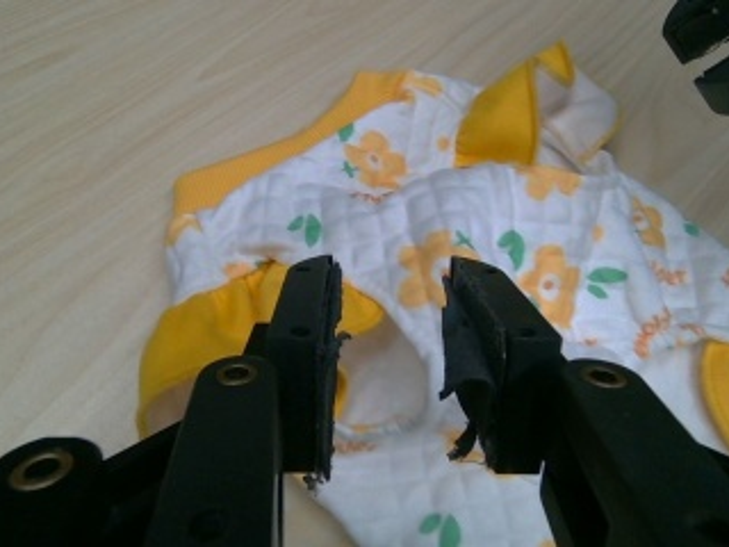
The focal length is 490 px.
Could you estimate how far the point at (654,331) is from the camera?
The depth is 182 mm.
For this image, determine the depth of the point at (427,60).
It's roughly 260 mm from the lens.
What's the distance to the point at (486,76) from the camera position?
The depth is 259 mm.
